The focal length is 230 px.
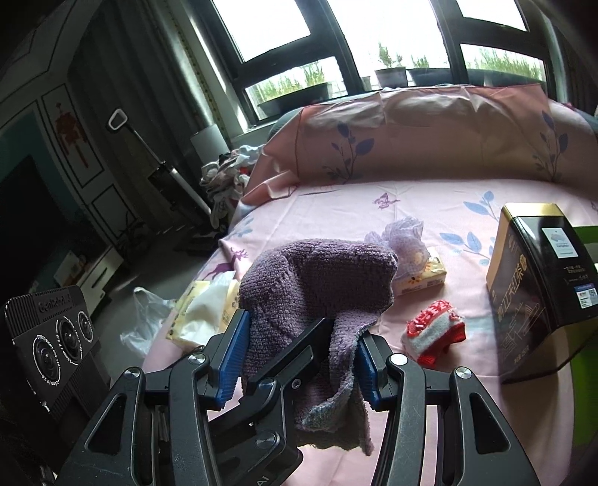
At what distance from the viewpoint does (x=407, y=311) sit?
256mm

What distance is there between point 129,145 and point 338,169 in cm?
175.8

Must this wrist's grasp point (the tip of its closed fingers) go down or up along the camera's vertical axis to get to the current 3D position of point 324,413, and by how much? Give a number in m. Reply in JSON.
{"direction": "down", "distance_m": 0.035}

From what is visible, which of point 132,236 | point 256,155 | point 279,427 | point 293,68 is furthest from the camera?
point 132,236

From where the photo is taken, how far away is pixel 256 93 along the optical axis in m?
1.137

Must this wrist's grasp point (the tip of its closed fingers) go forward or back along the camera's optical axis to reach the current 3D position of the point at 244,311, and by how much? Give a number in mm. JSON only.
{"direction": "back", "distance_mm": 19}

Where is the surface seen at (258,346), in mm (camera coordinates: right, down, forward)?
(-19, 44, 106)

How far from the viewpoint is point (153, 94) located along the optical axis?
970 millimetres

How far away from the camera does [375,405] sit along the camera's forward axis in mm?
63

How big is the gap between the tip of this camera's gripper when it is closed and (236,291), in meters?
0.231

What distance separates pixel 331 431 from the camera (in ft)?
0.301

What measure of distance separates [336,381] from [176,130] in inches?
61.28

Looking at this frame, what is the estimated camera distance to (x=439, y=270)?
25.3cm

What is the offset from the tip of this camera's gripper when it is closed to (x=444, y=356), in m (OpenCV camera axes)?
(0.159, 0.071, 0.066)

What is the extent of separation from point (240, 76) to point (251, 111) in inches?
9.61

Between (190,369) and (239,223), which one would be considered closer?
(190,369)

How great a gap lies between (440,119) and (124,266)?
2.287m

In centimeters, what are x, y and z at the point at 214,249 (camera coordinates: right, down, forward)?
(-48.9, -3.7, 131.3)

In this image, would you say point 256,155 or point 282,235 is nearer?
point 282,235

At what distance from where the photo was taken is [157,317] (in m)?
0.806

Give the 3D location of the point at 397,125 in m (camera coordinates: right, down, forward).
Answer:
(0.243, -0.317, 0.454)

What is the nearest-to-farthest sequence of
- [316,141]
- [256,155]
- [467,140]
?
[467,140], [316,141], [256,155]

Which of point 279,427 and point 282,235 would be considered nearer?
point 279,427

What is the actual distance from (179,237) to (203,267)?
150.8cm

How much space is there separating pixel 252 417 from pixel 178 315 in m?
0.296

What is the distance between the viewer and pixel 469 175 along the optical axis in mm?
400

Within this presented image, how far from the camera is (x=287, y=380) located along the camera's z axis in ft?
0.265
